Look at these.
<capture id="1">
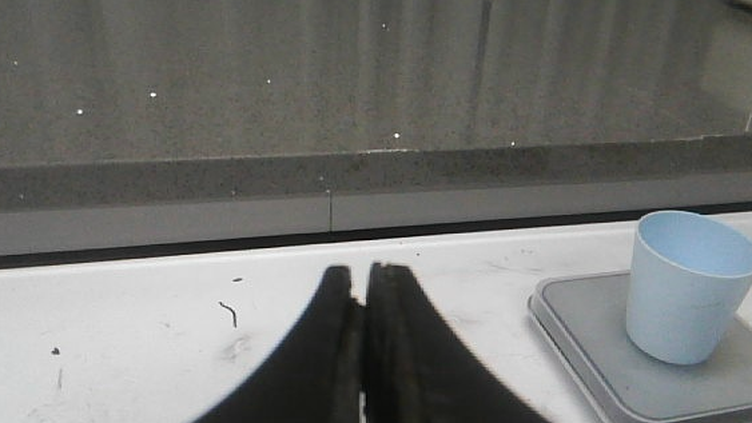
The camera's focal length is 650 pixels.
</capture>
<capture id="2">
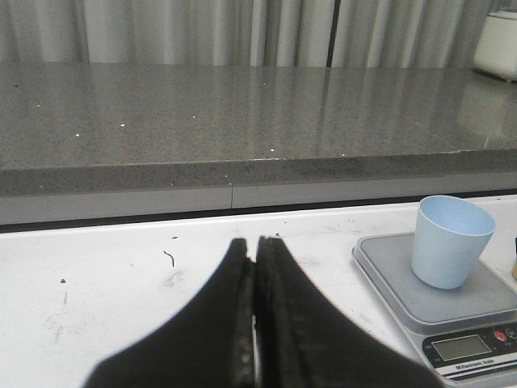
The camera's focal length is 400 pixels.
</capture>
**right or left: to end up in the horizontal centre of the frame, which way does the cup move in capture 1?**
left

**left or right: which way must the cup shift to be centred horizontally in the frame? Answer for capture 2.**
left

